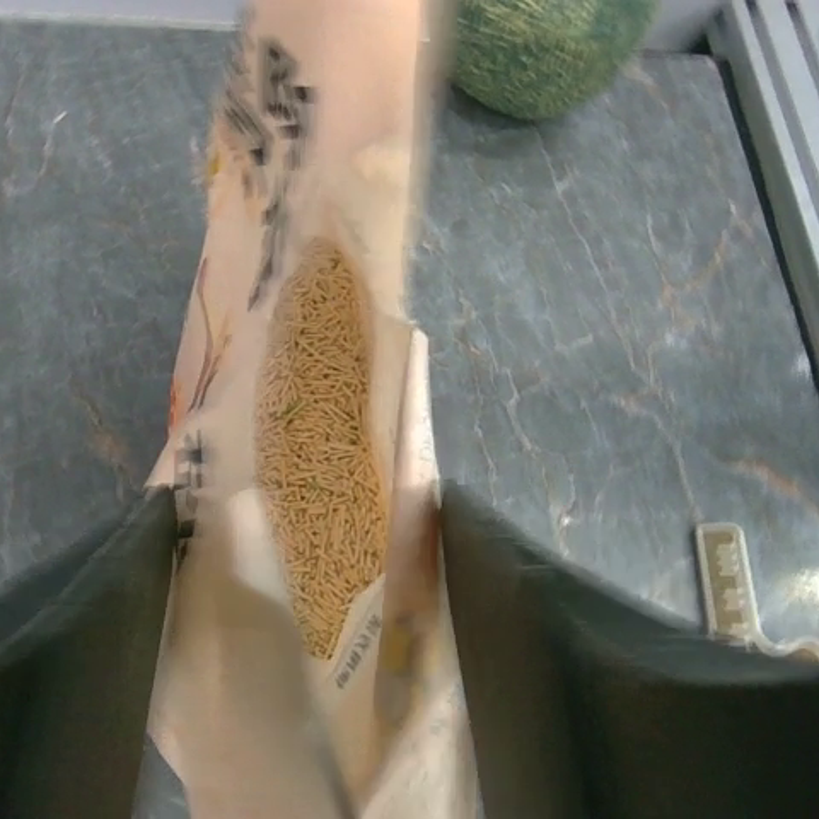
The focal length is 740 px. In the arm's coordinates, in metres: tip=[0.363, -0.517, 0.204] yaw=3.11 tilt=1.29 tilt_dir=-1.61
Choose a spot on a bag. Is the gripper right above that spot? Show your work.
Bag: pixel (309, 724)
Going straight down, the gripper lands at: (310, 503)
Offset right in the image ≈ 0.000 m
Offset up in the image ≈ -0.041 m
Image right, in the arm's axes = (cos(yaw), sin(yaw)) = (cos(3.11), sin(3.11)) = (-1.000, 0.032)
Image up, in the arm's axes = (-sin(yaw), cos(yaw)) = (-0.032, -1.000)
Move = offset right × image right + offset up × image up = 0.000 × (-1.000, 0.032) + (-0.041) × (-0.032, -1.000) = (0.001, 0.041) m
Target = tip + move = (0.363, -0.517) + (0.001, 0.041) = (0.364, -0.476) m
Length of the move = √(0.001² + 0.041²) = 0.041 m
Lined up (within 0.02 m)? 0.041 ≥ 0.02, so no
